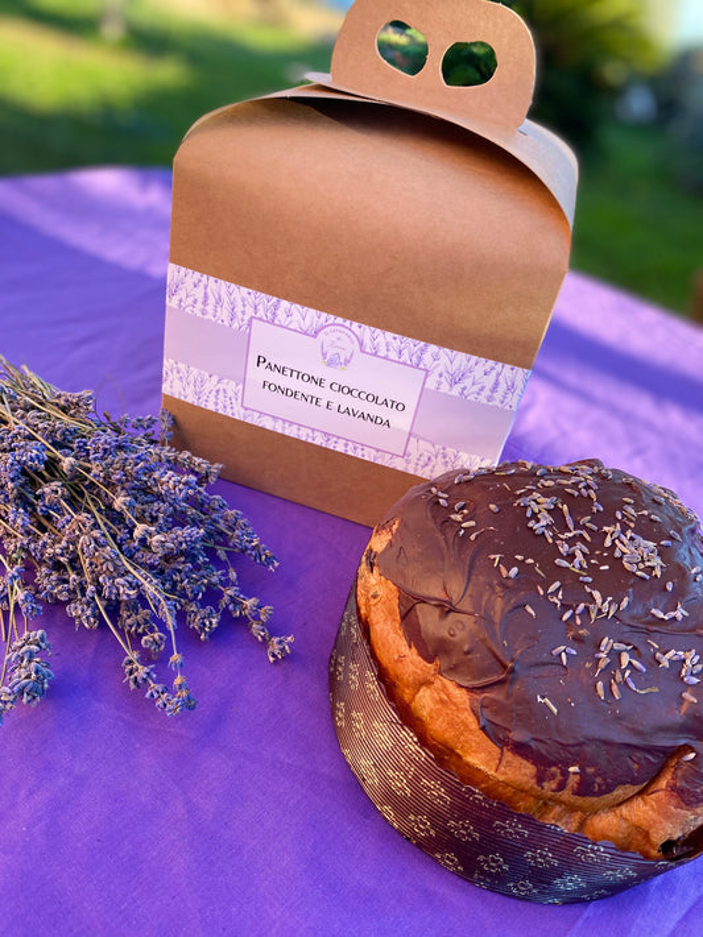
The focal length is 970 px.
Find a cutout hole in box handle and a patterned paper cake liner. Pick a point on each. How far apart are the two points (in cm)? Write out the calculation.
Cutout hole in box handle: at (402, 46), depth ≈ 56.6 cm
Patterned paper cake liner: at (459, 805), depth ≈ 44.6 cm
Gap across the image ≈ 40.2 cm
Depth gap = 56.6 - 44.6 = 12.0 cm
Total distance = √(gap across the image² + depth gap²) = √(40.2² + 12.0²) = 42.0 cm
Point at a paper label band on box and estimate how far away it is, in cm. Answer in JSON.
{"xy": [333, 380], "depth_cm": 58.9}
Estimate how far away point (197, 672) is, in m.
0.54
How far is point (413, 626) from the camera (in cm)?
46.2
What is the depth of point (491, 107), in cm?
54.9
